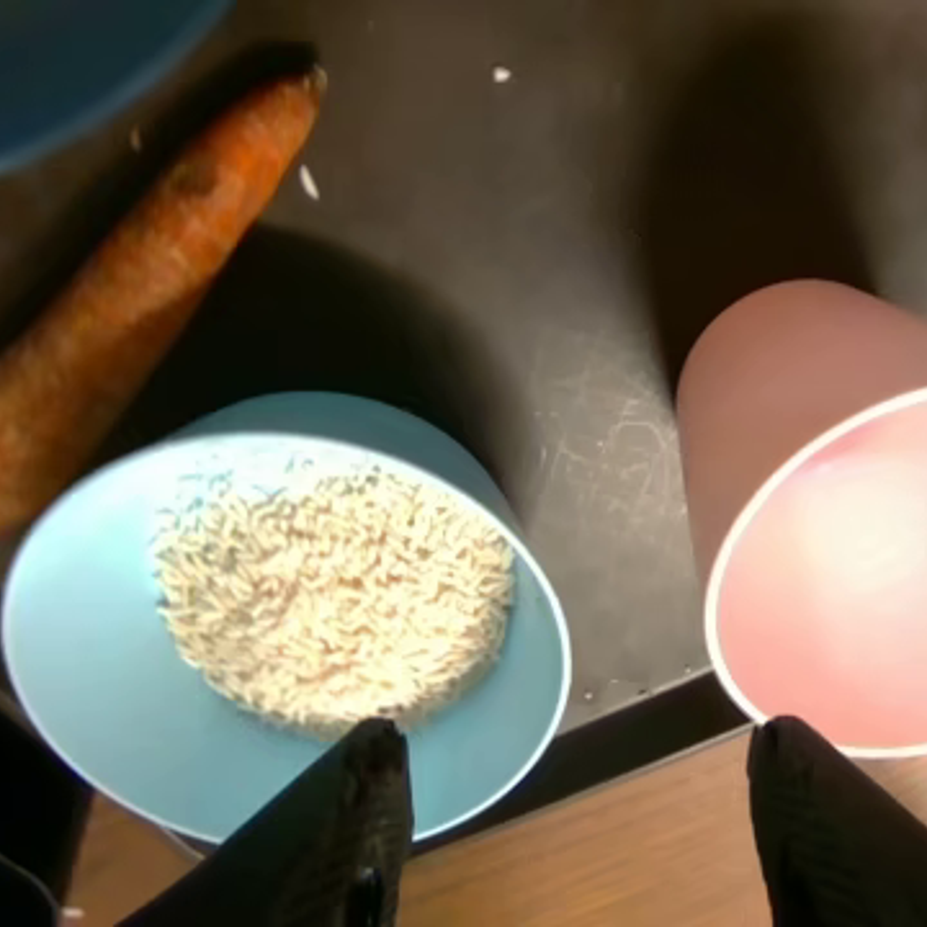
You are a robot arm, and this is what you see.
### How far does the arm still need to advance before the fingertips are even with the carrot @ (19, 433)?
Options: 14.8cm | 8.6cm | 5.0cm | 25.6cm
8.6cm

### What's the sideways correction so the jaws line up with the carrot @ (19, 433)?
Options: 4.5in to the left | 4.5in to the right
4.5in to the left

